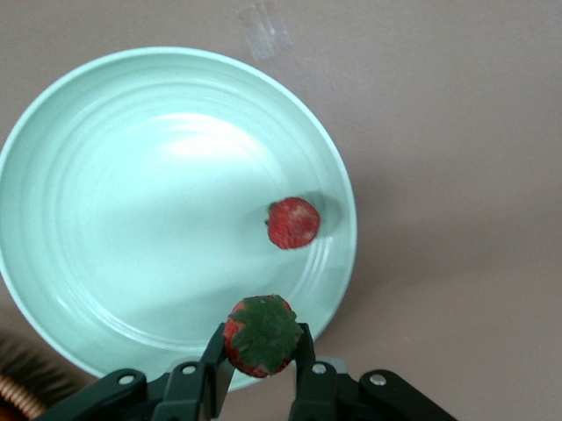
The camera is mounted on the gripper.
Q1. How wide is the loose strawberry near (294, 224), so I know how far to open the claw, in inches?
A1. Looks like 1.2 inches.

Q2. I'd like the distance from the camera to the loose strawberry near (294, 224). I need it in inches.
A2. About 7.2 inches.

